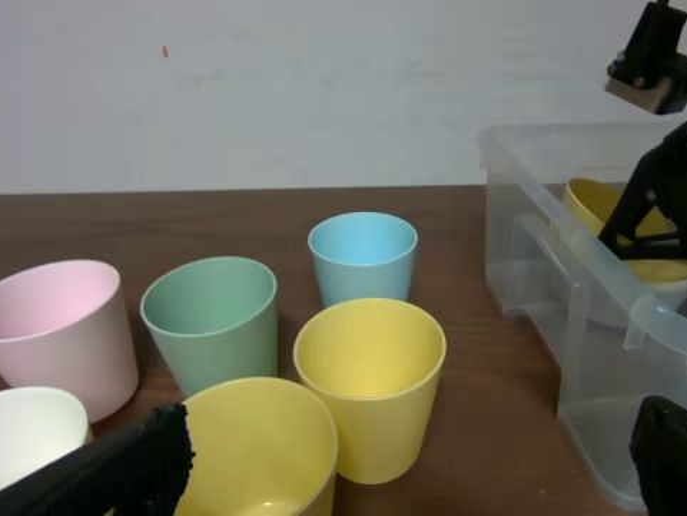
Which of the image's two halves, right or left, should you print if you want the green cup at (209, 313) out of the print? right
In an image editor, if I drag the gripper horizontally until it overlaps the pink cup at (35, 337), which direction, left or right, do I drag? left
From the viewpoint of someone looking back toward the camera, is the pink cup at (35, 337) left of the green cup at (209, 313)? no
